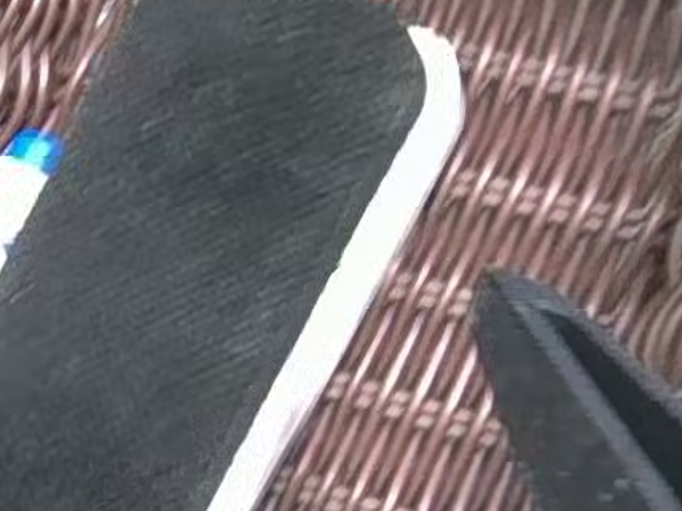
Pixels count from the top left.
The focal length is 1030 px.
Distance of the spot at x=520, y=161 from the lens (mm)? About 207 mm.
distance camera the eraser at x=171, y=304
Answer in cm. That's 17.3 cm.
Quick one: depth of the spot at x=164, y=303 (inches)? I'd estimate 6.8 in.
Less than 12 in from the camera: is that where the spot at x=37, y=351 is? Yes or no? Yes
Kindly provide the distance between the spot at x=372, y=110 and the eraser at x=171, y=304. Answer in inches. My estimate is 1.8 in.
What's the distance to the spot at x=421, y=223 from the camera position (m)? The spot at x=421, y=223 sits about 0.206 m away.
